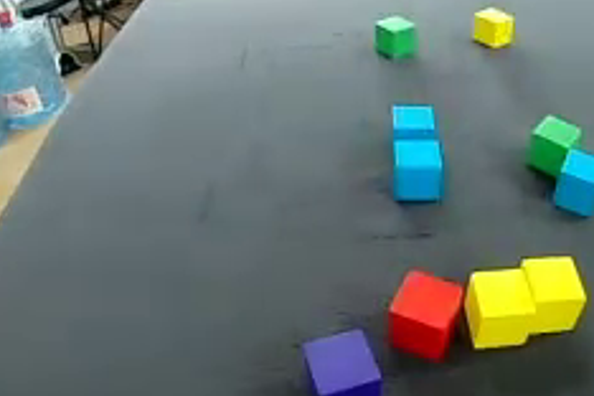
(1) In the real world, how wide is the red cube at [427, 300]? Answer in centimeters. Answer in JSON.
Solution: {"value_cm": 3.3}
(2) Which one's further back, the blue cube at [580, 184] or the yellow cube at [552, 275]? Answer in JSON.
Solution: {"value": "blue cube"}
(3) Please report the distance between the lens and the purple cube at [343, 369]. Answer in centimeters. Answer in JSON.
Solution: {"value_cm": 24.6}
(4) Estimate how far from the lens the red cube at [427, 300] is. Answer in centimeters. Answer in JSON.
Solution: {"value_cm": 27.0}
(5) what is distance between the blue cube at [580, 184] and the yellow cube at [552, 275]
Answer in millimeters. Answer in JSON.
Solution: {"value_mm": 91}
